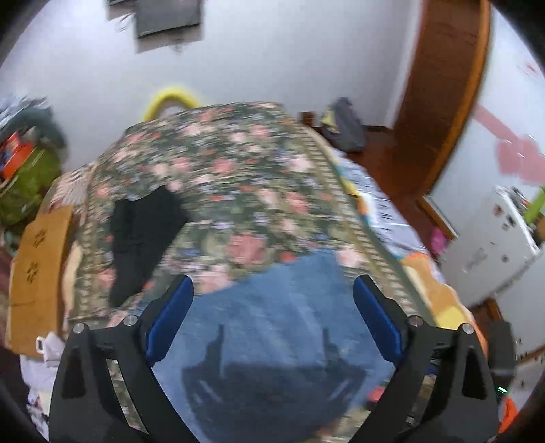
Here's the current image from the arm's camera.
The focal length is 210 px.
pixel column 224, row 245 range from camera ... 13.1 in
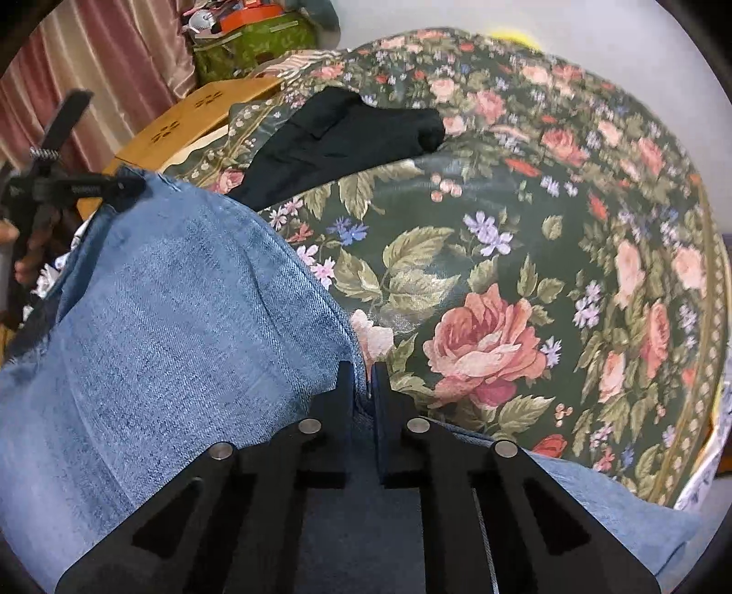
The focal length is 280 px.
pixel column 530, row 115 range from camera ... 10.8 in
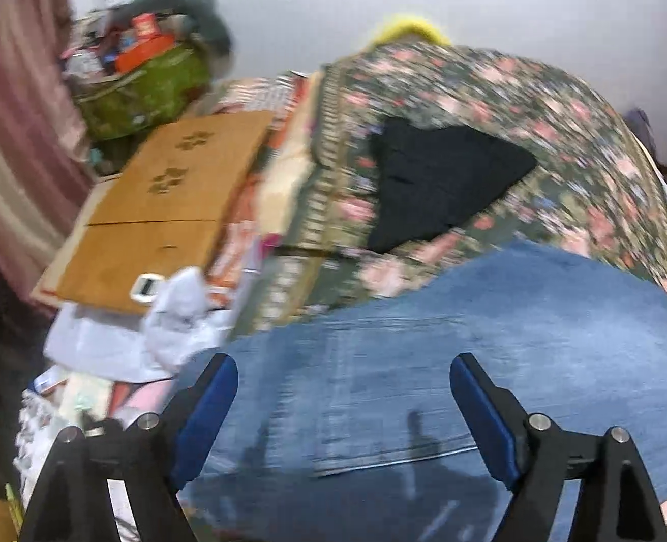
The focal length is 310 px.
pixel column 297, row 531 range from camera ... 5.1 in
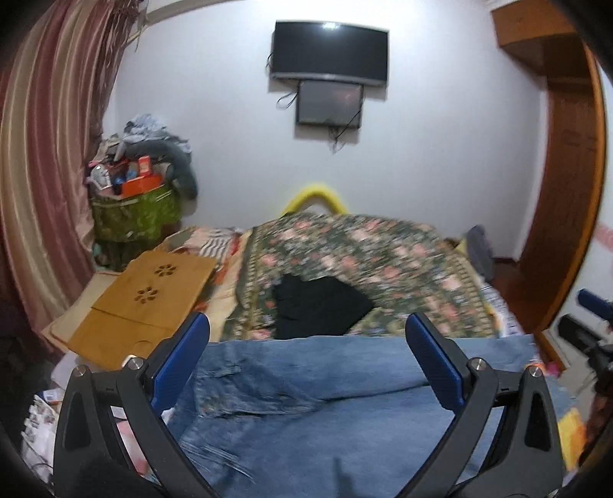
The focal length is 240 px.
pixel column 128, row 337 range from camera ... 16.6 in
